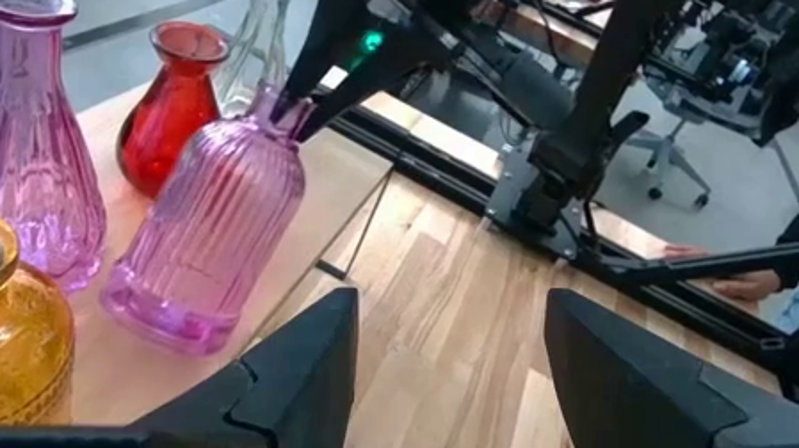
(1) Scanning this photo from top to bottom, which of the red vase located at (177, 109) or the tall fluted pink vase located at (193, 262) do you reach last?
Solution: the tall fluted pink vase
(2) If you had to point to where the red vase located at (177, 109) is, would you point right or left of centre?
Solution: left
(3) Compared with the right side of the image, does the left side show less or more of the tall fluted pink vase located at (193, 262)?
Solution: more
